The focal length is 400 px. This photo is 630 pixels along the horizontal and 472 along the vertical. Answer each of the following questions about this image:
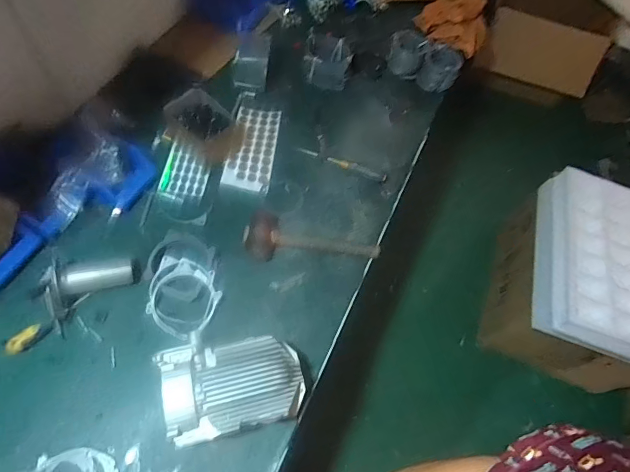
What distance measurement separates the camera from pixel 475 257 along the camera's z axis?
1.586 meters

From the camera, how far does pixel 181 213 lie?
841mm

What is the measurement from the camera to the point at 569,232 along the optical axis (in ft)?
3.635

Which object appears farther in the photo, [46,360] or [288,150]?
[288,150]

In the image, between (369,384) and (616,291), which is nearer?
(616,291)

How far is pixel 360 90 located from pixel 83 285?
83.1 centimetres

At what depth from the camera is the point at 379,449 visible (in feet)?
4.418

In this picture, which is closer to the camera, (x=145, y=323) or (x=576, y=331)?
(x=145, y=323)

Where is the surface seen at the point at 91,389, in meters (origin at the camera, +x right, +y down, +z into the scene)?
(-0.378, 0.260, 0.671)

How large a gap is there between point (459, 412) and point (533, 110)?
4.934 feet

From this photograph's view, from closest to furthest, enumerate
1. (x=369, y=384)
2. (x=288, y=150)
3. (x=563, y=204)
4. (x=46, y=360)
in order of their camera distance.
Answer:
(x=46, y=360) < (x=288, y=150) < (x=563, y=204) < (x=369, y=384)

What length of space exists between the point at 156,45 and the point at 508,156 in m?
1.802

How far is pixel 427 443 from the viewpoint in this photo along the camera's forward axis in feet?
4.518

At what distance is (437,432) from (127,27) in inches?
60.70

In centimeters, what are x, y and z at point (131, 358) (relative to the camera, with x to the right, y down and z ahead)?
(-32.2, 21.5, 69.8)

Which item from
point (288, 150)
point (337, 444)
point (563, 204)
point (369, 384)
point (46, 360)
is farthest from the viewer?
point (369, 384)

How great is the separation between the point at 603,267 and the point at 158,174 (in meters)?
1.155

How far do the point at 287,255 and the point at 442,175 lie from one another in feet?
3.961

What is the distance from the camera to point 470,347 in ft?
5.013

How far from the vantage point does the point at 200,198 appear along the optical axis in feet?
2.843

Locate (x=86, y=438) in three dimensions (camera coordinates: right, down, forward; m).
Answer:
(-0.365, 0.324, 0.636)

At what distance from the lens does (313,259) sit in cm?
83.4

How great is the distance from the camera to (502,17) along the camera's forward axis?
205.9 cm
